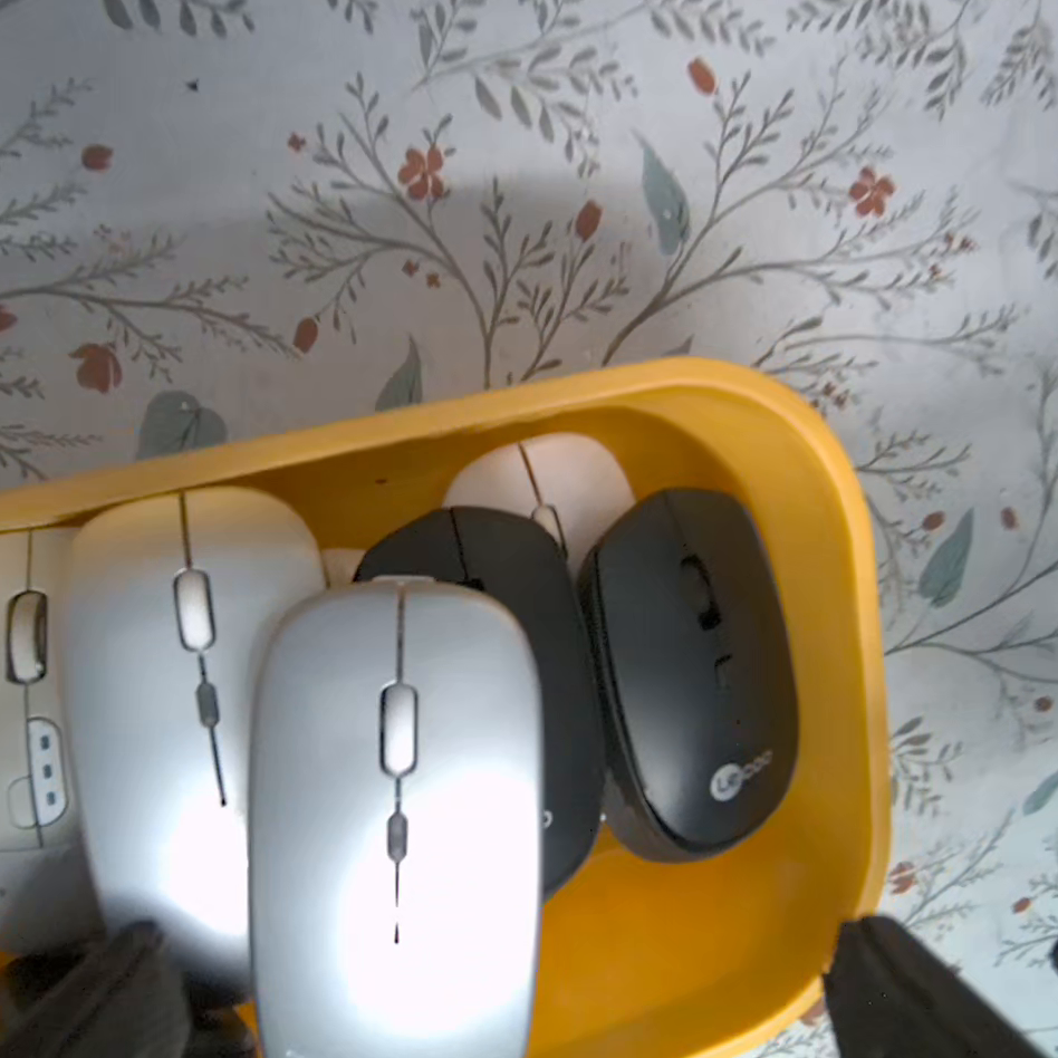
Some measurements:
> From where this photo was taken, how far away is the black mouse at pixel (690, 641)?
17.8 cm
